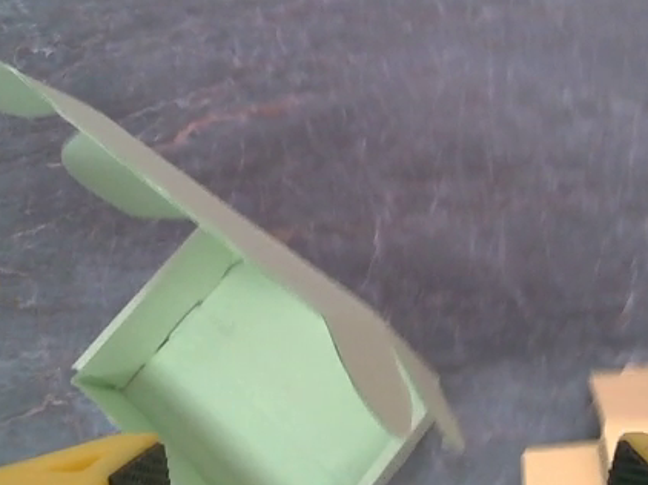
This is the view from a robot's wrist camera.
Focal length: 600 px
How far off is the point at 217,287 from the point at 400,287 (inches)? 4.2 inches.
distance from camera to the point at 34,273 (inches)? 15.6 inches.
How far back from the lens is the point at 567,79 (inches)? 13.9 inches.
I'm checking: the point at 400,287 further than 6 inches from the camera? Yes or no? Yes.
